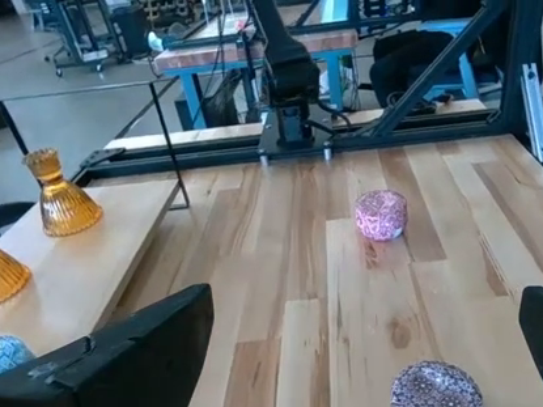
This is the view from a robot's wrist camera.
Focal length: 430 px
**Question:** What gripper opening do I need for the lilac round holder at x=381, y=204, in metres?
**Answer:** The lilac round holder at x=381, y=204: about 0.058 meters.

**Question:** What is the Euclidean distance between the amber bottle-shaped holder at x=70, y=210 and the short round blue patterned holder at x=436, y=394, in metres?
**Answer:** Estimated: 0.469 meters.

